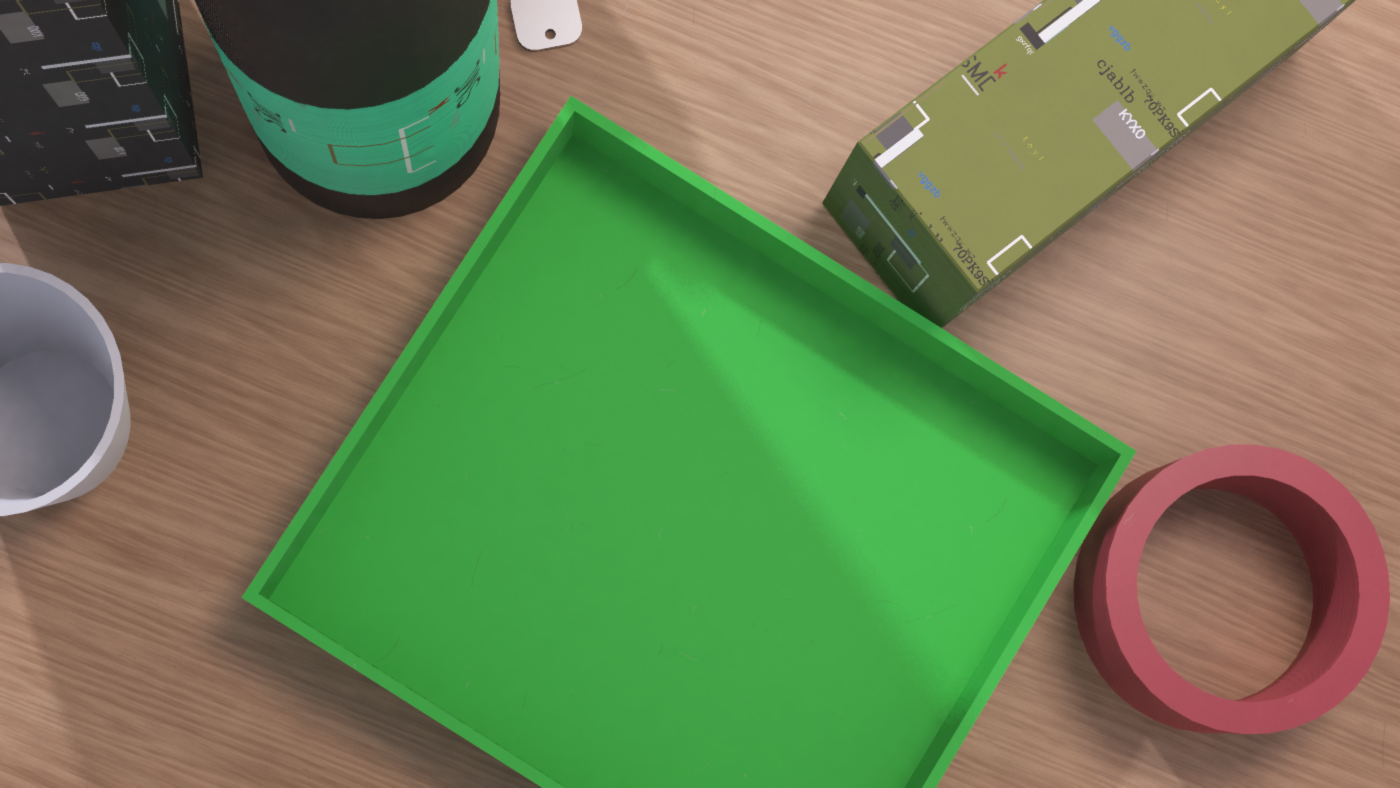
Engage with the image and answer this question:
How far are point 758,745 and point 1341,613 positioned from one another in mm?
205

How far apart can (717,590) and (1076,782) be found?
14.2 cm

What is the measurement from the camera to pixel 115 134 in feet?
2.533

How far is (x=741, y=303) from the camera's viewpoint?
33.57 inches

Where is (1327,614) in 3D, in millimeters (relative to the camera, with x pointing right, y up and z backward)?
(219, -77, -838)

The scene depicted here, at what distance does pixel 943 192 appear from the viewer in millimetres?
770

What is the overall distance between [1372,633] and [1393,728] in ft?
0.204

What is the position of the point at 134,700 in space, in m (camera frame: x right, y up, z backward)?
(-0.193, -0.105, -0.822)

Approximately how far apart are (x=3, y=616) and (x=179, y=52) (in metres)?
0.203

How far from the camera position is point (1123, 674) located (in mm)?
816

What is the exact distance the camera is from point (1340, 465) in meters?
0.864

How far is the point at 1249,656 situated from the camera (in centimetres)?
85.2

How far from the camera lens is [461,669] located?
0.828 metres

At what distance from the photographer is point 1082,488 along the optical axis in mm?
853
